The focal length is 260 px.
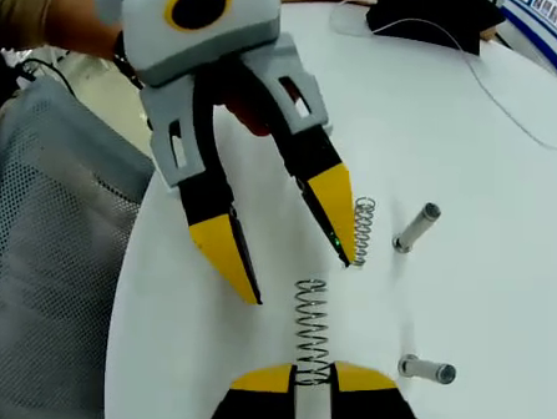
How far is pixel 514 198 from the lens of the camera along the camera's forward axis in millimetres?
196

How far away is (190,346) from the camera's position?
0.17m

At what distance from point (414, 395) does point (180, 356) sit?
0.18 metres

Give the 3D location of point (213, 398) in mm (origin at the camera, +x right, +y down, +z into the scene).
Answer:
(-52, 131, 149)

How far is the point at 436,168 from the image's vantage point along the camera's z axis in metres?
0.22

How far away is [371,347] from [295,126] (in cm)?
15.0

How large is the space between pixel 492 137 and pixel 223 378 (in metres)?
0.38

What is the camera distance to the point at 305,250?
194 millimetres

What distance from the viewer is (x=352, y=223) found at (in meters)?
0.12

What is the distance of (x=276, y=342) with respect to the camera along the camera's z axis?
16.5cm

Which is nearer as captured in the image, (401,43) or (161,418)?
(161,418)

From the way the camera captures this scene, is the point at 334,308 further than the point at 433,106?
No

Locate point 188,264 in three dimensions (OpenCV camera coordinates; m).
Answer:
(-0.072, 0.042, 0.198)

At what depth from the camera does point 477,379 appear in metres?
0.13

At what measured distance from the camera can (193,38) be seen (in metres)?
0.10

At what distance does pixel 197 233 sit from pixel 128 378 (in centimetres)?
15.6

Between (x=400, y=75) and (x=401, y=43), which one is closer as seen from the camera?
(x=400, y=75)
